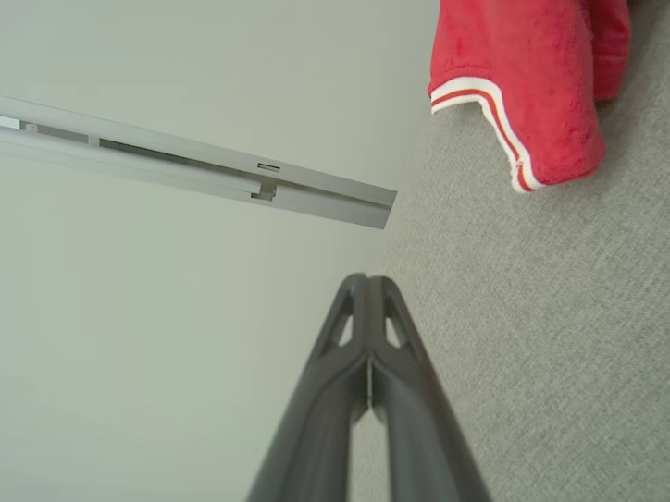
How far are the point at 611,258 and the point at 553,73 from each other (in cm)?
7.1

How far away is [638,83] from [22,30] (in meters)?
0.614

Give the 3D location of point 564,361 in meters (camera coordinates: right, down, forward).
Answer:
(0.091, 0.044, 0.177)

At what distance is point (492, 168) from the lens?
249 millimetres

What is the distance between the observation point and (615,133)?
170 mm

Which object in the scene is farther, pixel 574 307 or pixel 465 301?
pixel 465 301

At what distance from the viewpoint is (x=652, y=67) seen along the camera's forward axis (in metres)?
0.159

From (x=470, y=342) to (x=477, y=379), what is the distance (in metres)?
0.020

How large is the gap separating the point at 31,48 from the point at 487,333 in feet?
1.933

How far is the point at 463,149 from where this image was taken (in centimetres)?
28.8

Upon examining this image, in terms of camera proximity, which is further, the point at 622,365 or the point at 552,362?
the point at 552,362

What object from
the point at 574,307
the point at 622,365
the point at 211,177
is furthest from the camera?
the point at 211,177

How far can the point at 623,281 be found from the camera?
15.7 centimetres

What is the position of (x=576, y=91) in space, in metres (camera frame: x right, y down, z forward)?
(0.084, -0.055, 0.153)

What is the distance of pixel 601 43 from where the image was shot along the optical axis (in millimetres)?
160

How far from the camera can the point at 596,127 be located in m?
0.159

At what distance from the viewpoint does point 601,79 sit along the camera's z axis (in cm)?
16.7

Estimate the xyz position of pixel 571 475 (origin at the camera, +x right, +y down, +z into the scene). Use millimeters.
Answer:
(89, 85, 166)

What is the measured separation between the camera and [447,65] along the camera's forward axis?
0.261 m

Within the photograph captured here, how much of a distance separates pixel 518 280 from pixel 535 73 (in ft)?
0.305

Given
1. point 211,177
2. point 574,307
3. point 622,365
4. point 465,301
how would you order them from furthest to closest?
point 211,177 → point 465,301 → point 574,307 → point 622,365

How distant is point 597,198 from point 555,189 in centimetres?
2.5

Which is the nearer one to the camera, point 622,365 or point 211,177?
point 622,365
